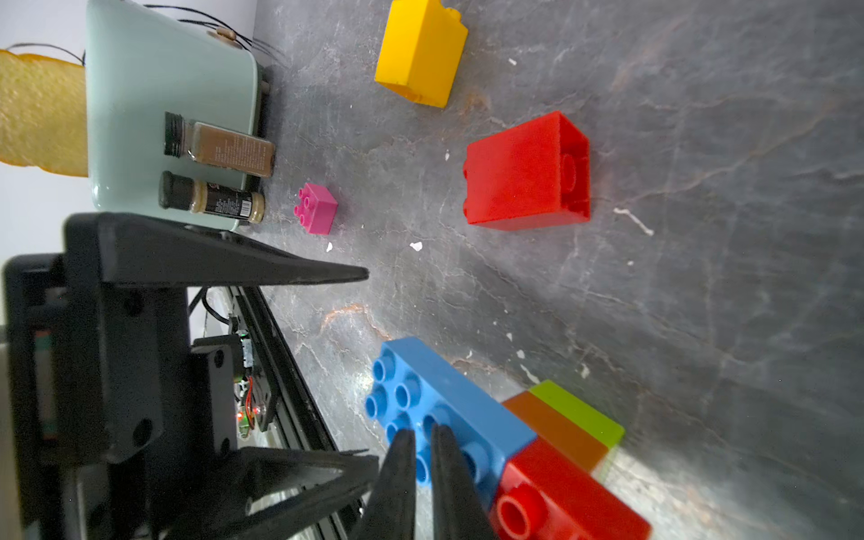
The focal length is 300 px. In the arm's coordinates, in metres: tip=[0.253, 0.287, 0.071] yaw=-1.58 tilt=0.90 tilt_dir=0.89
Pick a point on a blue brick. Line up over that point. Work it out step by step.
Blue brick: pixel (421, 394)
Where the gripper would land: (439, 433)
Offset right in the picture ≈ -0.010 m
Offset up in the picture ≈ 0.009 m
Picture right, in the arm's axes = (cos(yaw), sin(yaw)) = (cos(-1.58), sin(-1.58)) = (-0.009, -1.000)
Picture up, in the arm's axes = (-sin(yaw), cos(yaw)) = (1.000, -0.009)
Move = offset right × picture right + offset up × picture up = -0.010 × (-0.009, -1.000) + 0.009 × (1.000, -0.009) = (0.009, 0.010) m
Target = tip + move = (0.253, 0.287) + (0.009, 0.010) = (0.262, 0.297) m
Length of the move = √(0.009² + 0.010²) = 0.013 m
Lined up already (within 0.02 m)? 0.013 < 0.02, so yes
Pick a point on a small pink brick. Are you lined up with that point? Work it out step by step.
Small pink brick: pixel (316, 209)
Where the gripper would land: (439, 433)
Offset right in the picture ≈ -0.176 m
Offset up in the picture ≈ 0.105 m
Picture right, in the arm's axes = (cos(yaw), sin(yaw)) = (cos(-1.58), sin(-1.58)) = (-0.009, -1.000)
Picture up, in the arm's axes = (-sin(yaw), cos(yaw)) = (1.000, -0.009)
Move = offset right × picture right + offset up × picture up = -0.176 × (-0.009, -1.000) + 0.105 × (1.000, -0.009) = (0.107, 0.175) m
Target = tip + move = (0.253, 0.287) + (0.107, 0.175) = (0.360, 0.462) m
Length of the move = √(0.107² + 0.175²) = 0.205 m
Lined up (within 0.02 m)? 0.205 ≥ 0.02, so no
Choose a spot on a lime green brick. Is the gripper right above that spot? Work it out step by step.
Lime green brick: pixel (580, 413)
Where the gripper would land: (439, 433)
Offset right in the picture ≈ 0.028 m
Offset up in the picture ≈ 0.001 m
Picture right, in the arm's axes = (cos(yaw), sin(yaw)) = (cos(-1.58), sin(-1.58)) = (-0.009, -1.000)
Picture up, in the arm's axes = (-sin(yaw), cos(yaw)) = (1.000, -0.009)
Move = offset right × picture right + offset up × picture up = 0.028 × (-0.009, -1.000) + 0.001 × (1.000, -0.009) = (0.001, -0.028) m
Target = tip + move = (0.253, 0.287) + (0.001, -0.028) = (0.254, 0.259) m
Length of the move = √(0.001² + (-0.028)²) = 0.028 m
Lined up (within 0.02 m)? 0.028 ≥ 0.02, so no
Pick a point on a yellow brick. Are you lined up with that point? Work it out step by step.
Yellow brick: pixel (424, 34)
Where the gripper would land: (439, 433)
Offset right in the picture ≈ -0.036 m
Offset up in the picture ≈ 0.164 m
Picture right, in the arm's axes = (cos(yaw), sin(yaw)) = (cos(-1.58), sin(-1.58)) = (-0.009, -1.000)
Picture up, in the arm's axes = (-sin(yaw), cos(yaw)) = (1.000, -0.009)
Move = offset right × picture right + offset up × picture up = -0.036 × (-0.009, -1.000) + 0.164 × (1.000, -0.009) = (0.164, 0.035) m
Target = tip + move = (0.253, 0.287) + (0.164, 0.035) = (0.417, 0.322) m
Length of the move = √(0.164² + 0.035²) = 0.168 m
Lined up (within 0.02 m)? 0.168 ≥ 0.02, so no
